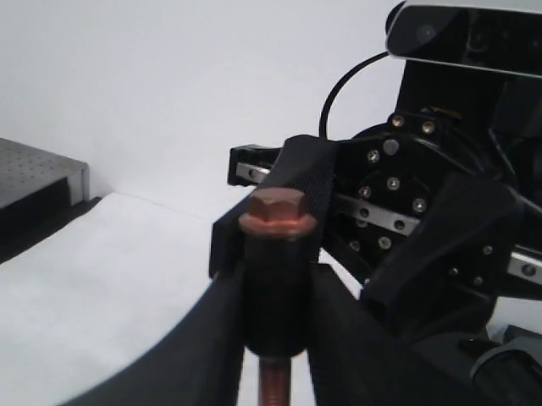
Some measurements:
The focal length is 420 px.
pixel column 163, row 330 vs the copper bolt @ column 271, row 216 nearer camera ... the copper bolt @ column 271, row 216
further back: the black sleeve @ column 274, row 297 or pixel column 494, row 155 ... pixel column 494, row 155
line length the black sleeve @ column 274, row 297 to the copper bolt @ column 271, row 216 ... 20 mm
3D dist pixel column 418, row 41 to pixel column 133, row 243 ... 616 mm
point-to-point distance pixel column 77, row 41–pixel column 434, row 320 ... 717 mm
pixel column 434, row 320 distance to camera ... 148 mm
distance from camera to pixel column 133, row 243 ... 697 mm
